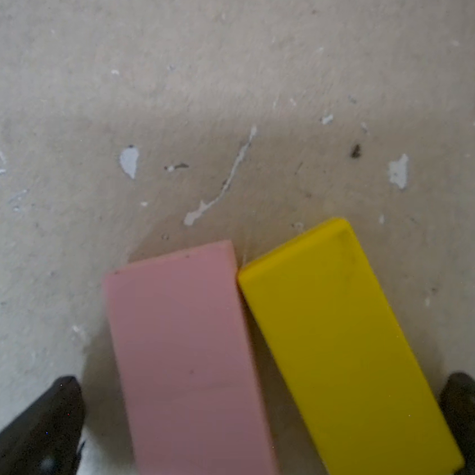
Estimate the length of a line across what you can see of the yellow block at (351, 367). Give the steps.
True size ≈ 2.7 cm
Opposite edges: (293, 396), (406, 341)
Apparent size = √((406 - 293)² + (396 - 341)²) = 126 px
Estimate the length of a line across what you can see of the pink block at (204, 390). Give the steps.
True size ≈ 3.0 cm
Opposite edges: (126, 406), (257, 380)
Apparent size = √((257 - 126)² + (406 - 380)²) = 134 px
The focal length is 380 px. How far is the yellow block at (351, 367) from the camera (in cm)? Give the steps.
Depth = focal length × true size / apparent size = 380 × 2.7 / 126 = 8.1 cm
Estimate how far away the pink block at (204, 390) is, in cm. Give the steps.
Depth = focal length × true size / apparent size = 380 × 3.0 / 134 = 8.5 cm
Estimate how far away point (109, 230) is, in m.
0.10
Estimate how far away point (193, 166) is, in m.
0.10
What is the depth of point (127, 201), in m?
0.10
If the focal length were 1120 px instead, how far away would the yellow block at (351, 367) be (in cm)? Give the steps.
Depth = focal length × true size / apparent size = 1120 × 2.7 / 126 = 24.0 cm
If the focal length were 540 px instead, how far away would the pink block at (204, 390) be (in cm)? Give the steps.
Depth = focal length × true size / apparent size = 540 × 3.0 / 134 = 12.1 cm
